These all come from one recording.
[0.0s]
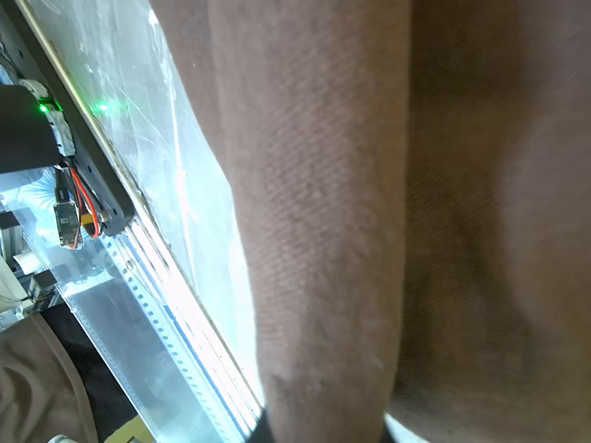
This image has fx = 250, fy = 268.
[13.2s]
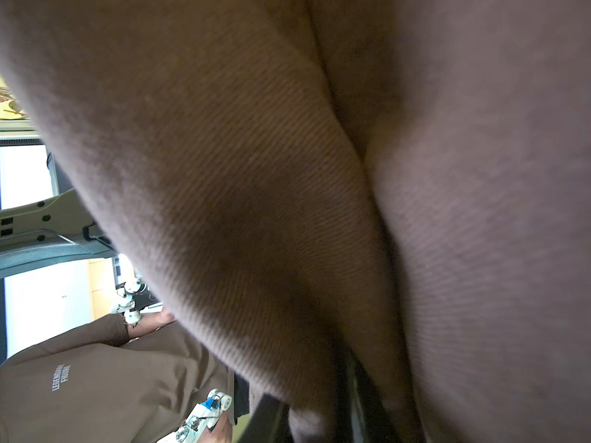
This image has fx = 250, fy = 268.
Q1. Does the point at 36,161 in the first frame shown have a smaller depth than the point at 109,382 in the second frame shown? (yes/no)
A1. yes

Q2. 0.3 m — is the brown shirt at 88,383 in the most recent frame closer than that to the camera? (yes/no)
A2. no

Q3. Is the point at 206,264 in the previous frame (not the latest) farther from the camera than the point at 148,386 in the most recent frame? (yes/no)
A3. no

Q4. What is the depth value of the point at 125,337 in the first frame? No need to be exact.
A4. 0.41 m

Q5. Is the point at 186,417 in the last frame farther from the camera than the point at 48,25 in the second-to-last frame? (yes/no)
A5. yes

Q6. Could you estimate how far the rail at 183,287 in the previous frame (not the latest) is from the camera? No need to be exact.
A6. 0.24 m

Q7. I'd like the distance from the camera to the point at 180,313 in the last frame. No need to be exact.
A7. 0.06 m

